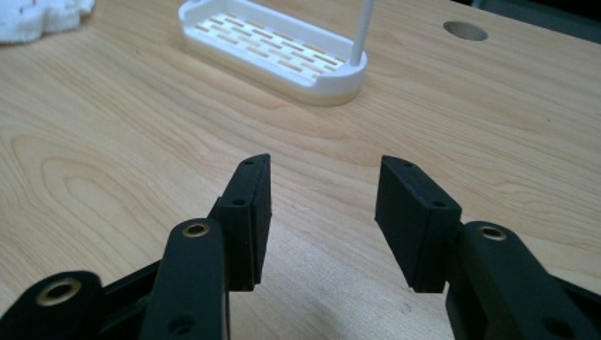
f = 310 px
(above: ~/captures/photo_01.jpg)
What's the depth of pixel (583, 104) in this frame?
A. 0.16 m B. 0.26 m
B.
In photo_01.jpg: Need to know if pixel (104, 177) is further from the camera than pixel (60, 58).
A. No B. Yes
A.
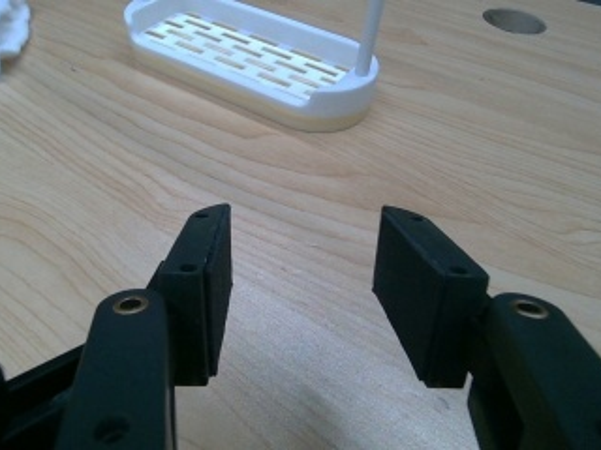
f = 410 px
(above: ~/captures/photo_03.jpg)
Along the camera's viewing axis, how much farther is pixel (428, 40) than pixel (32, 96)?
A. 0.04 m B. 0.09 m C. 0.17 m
B.
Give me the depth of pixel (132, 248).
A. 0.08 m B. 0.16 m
B.
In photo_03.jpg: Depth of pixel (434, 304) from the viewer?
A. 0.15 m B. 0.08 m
B.
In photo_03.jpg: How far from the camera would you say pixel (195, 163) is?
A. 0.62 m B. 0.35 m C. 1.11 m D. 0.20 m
D.
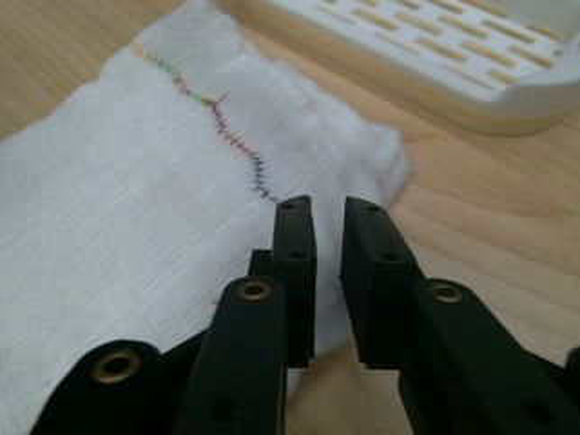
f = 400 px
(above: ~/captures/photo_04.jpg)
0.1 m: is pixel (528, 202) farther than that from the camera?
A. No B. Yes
B.
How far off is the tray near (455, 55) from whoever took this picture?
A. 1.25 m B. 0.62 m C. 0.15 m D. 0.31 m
C.
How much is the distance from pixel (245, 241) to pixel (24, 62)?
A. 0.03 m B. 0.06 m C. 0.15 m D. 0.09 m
C.
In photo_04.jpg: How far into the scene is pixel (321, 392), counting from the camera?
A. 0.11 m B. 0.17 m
A.
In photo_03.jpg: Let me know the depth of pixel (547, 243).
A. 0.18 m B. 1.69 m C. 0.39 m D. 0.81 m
A.
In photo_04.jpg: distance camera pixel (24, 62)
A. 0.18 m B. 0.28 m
A.
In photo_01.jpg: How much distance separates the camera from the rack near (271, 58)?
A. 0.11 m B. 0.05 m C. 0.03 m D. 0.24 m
D.
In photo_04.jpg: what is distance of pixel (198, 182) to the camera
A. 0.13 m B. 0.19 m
A.
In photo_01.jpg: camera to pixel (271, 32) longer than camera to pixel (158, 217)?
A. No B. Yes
B.
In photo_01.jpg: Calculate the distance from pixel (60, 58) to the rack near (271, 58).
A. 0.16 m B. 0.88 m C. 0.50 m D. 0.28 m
A.
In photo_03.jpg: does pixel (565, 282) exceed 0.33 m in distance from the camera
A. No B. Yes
A.
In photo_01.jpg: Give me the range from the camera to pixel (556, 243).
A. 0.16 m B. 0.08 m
A.
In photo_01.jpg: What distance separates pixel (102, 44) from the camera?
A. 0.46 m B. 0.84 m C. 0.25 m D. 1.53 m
C.
